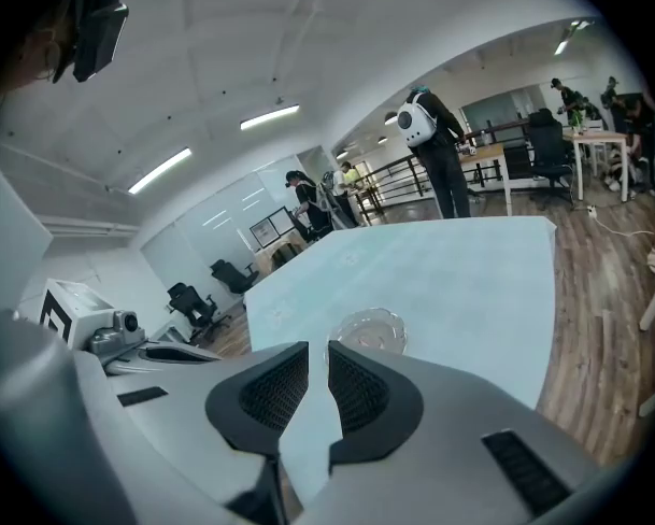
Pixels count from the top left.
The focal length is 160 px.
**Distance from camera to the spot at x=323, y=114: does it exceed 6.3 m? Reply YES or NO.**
NO

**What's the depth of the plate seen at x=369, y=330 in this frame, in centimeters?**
approximately 31.1 cm

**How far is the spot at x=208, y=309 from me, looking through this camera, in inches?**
approximately 90.9 in

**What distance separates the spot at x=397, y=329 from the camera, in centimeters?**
approximately 27.2 cm

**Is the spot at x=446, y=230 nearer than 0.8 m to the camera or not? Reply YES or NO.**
YES

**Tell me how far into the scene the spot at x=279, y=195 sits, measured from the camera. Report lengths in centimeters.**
approximately 364.7 cm

